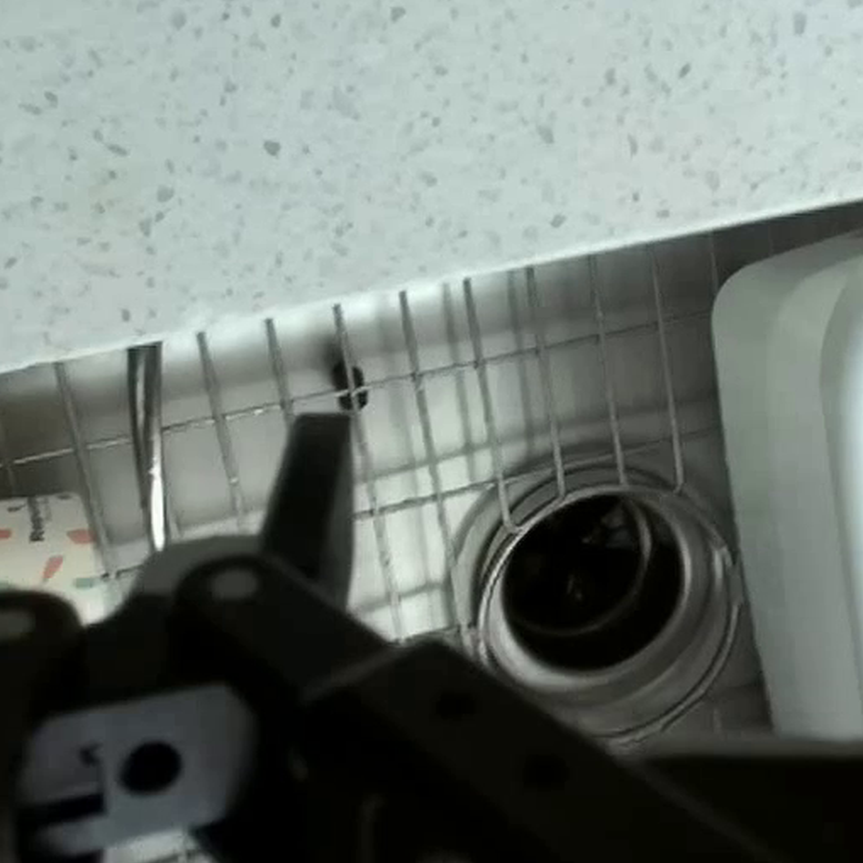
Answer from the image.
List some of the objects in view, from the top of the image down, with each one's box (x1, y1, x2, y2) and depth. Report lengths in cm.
1. metal utensil: [127, 342, 170, 553]; 46.6 cm
2. metal sink drain: [451, 453, 743, 744]; 58.6 cm

